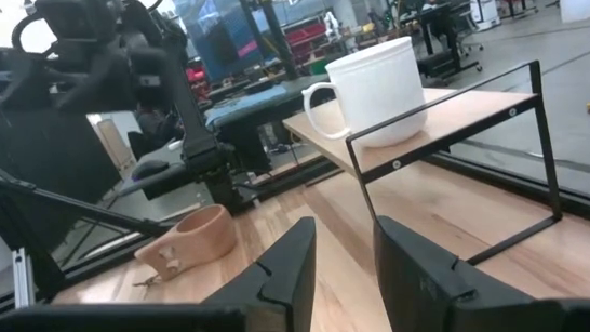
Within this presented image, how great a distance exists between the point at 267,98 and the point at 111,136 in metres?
3.32

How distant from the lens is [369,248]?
17.86 inches

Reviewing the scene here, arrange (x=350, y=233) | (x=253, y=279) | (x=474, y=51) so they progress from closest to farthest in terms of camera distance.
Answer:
(x=253, y=279) → (x=350, y=233) → (x=474, y=51)

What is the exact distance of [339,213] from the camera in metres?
0.57

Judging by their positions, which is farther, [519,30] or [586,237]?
[519,30]

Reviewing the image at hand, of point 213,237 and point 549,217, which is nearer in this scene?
point 549,217

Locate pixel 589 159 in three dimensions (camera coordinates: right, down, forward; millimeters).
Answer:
(1764, -39, 2006)

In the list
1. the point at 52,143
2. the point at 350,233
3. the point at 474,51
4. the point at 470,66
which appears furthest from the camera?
the point at 474,51

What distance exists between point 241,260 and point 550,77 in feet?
13.41

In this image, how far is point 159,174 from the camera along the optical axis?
41.76 inches

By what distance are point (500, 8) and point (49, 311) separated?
6574 mm

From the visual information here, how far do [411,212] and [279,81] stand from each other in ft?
3.55

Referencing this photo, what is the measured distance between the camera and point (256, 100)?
1.13 m

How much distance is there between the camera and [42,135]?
3.35 m

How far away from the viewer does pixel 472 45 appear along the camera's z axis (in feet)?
16.03

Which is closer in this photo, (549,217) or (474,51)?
(549,217)

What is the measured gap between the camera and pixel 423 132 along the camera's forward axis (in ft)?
1.14

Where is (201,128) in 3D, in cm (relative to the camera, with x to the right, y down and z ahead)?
(-17.9, -7.3, 68.2)

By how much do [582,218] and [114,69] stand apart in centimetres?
51.3

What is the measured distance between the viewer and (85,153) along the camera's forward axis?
3677 millimetres

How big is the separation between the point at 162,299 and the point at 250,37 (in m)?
0.69

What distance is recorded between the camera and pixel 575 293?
0.933ft

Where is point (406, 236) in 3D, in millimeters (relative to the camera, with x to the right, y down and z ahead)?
(28, 18, 87)
